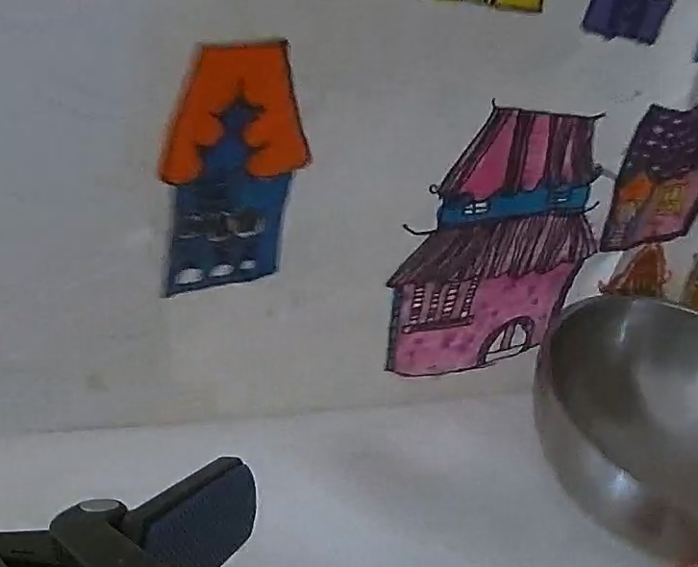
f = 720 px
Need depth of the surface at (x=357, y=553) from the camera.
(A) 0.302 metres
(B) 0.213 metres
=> (B)
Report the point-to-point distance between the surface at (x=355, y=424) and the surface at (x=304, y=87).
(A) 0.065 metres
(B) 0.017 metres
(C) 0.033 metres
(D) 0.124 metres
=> (D)
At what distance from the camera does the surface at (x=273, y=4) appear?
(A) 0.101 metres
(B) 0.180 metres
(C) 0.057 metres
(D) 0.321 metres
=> (B)
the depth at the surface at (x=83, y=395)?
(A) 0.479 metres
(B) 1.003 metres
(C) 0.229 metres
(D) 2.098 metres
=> (C)
